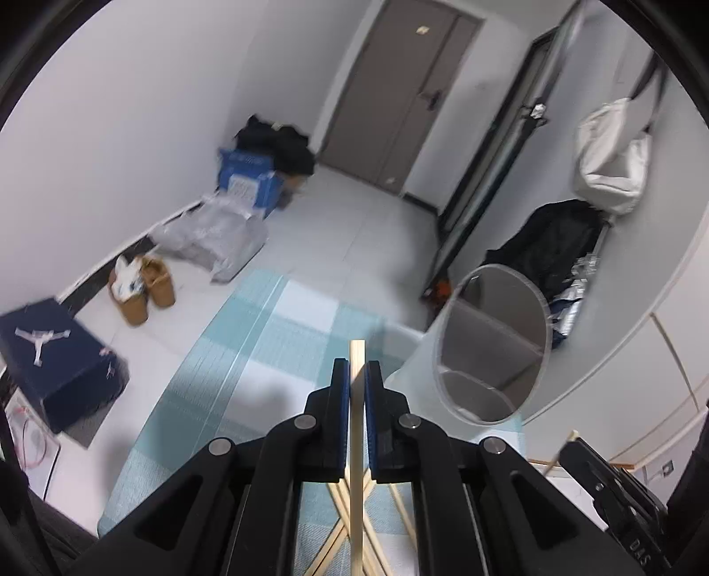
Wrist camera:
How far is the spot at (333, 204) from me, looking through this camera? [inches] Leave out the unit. 66.9
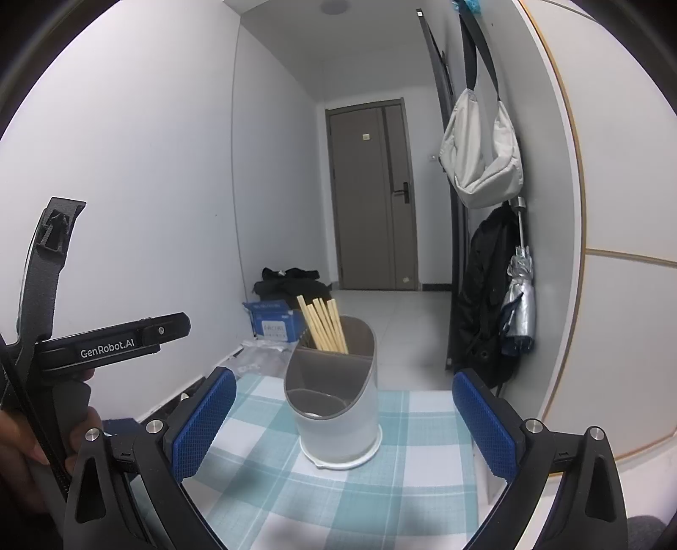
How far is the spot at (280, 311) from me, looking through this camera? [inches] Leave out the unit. 56.4
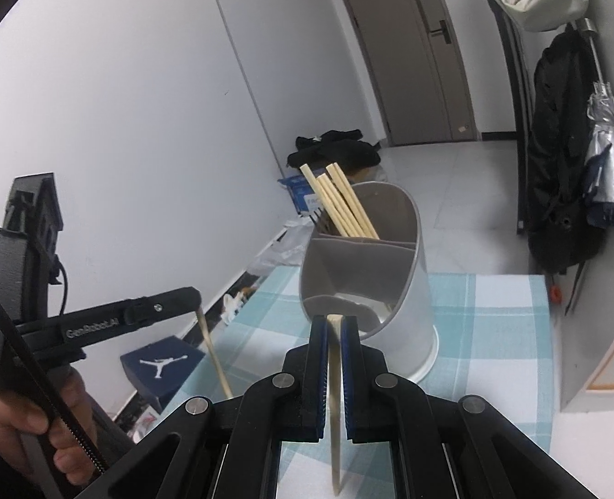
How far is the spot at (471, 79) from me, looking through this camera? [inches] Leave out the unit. 66.3
